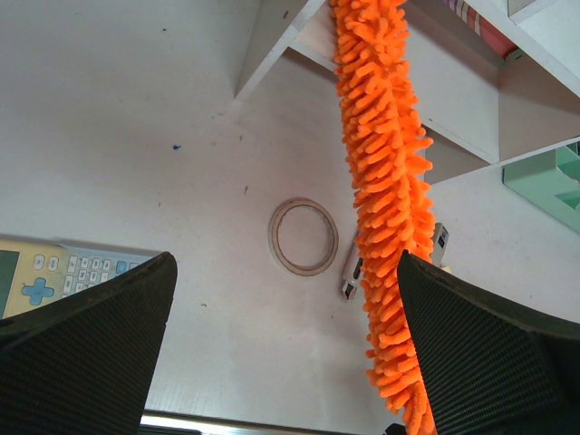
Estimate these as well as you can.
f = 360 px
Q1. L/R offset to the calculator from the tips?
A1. left 20.2 cm

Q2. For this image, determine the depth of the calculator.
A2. 28.8 cm

